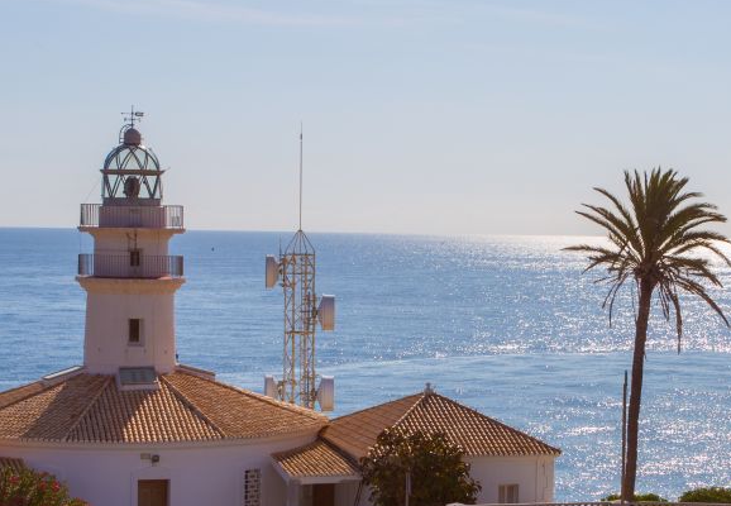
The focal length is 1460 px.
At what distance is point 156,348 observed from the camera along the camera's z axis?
38.6 m

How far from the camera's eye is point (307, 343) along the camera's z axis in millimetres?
60153

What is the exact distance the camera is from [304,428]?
37128 mm

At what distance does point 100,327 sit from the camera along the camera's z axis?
38522mm

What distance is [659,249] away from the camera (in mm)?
33336

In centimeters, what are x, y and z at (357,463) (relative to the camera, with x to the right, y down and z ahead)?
(-19, 506, 3508)

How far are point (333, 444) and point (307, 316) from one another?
20131 millimetres

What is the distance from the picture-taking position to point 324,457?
1405 inches

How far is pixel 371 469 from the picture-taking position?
3365 centimetres

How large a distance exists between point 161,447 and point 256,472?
8.37 ft

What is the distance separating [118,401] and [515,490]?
32.7ft

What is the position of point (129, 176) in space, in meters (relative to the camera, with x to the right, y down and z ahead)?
(-6.20, -2.01, 39.43)

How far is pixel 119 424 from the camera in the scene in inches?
1375

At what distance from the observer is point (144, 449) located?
112 feet

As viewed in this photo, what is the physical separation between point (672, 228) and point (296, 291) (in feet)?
96.8

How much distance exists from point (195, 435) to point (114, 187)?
7.99 meters

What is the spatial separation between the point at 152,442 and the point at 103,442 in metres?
1.11

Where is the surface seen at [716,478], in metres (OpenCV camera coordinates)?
(17.90, 11.51, 73.23)
